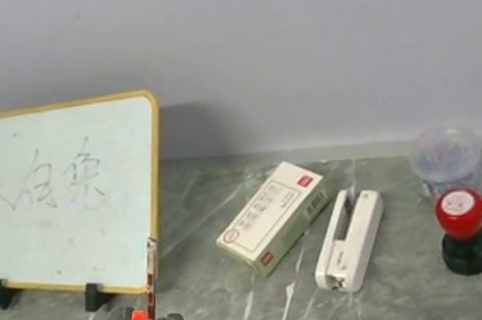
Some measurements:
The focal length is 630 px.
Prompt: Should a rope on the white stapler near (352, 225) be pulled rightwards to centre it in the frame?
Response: No.

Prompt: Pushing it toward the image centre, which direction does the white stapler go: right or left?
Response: Left.

